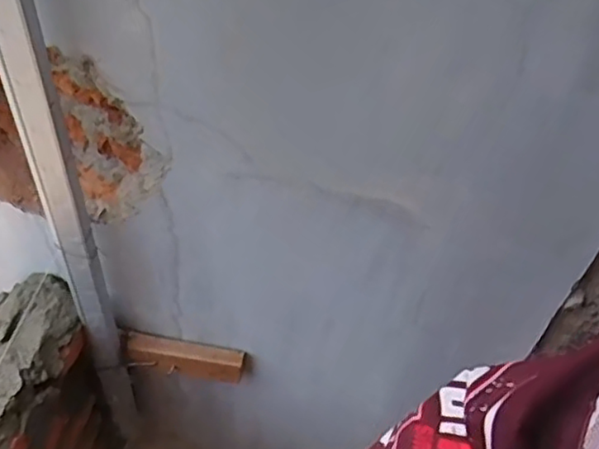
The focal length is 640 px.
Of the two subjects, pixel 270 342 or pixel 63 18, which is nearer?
pixel 63 18

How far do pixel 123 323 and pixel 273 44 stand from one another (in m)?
0.532

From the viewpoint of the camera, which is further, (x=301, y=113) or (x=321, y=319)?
(x=321, y=319)

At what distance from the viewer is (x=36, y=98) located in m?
0.547

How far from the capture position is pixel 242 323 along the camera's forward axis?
2.873 ft

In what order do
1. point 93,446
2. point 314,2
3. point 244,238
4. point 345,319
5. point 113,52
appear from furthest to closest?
1. point 93,446
2. point 345,319
3. point 244,238
4. point 113,52
5. point 314,2

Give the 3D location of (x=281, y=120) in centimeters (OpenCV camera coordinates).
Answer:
(-1.7, -9.6, 58.9)

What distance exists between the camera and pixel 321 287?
2.565 ft

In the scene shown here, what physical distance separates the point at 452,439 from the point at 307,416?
69.3 centimetres

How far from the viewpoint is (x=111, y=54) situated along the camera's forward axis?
22.02 inches

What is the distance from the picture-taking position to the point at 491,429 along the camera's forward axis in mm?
339

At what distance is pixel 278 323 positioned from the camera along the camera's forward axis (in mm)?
860

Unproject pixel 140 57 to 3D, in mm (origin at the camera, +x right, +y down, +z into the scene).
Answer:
(-138, -146, 558)

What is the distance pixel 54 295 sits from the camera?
0.827 m

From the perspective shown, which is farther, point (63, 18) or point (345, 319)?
point (345, 319)

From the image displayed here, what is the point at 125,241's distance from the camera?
0.772 meters

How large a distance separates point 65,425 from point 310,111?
58.8 cm

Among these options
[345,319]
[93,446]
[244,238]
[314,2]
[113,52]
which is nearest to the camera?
[314,2]

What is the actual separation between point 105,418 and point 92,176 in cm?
46.3

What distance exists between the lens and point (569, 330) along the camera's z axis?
0.790m

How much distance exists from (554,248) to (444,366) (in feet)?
0.864

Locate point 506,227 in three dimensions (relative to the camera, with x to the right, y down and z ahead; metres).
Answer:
(0.209, 0.003, 0.654)

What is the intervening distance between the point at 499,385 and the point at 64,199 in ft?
1.487
